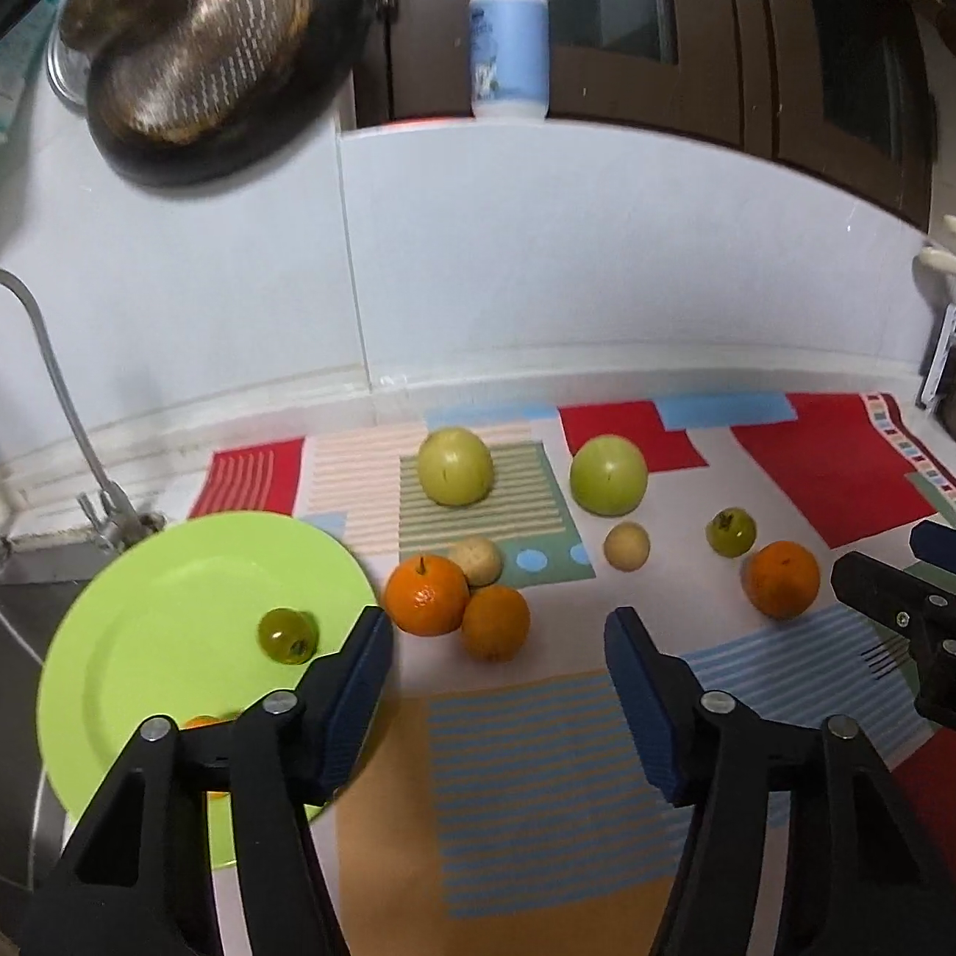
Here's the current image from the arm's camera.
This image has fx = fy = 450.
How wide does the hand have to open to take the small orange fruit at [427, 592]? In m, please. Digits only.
0.038
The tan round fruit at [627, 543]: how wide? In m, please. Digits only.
0.026
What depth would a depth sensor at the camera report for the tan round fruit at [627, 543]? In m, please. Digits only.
0.234
